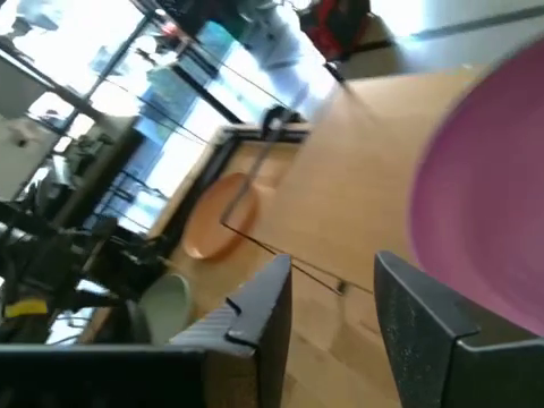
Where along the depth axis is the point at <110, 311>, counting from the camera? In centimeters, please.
About 81.7cm.
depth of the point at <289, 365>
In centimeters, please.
About 43.9cm.
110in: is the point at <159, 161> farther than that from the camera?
Yes.
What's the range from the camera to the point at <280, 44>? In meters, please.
About 3.483m.
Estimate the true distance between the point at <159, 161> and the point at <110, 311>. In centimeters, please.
About 305.7cm.
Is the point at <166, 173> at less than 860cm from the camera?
Yes.
